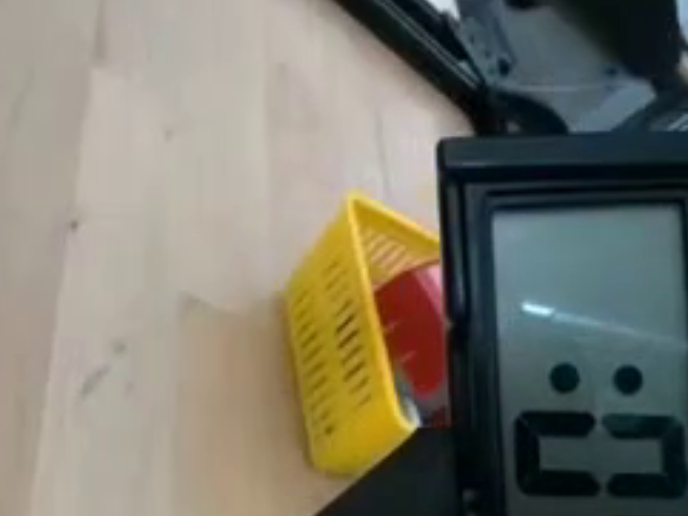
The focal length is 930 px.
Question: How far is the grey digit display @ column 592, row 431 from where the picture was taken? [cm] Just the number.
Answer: 9.6

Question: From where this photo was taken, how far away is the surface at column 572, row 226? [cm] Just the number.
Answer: 10.1

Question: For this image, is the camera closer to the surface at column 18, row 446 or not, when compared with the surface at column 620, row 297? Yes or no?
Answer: no

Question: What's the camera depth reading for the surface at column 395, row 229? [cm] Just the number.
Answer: 41.0

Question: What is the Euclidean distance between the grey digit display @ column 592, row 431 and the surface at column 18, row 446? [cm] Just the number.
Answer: 22.6

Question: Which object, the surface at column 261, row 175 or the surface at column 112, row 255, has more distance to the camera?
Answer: surface at column 261, row 175

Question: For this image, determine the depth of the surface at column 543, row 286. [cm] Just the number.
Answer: 10.1

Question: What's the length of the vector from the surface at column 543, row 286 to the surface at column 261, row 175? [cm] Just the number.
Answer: 36.4

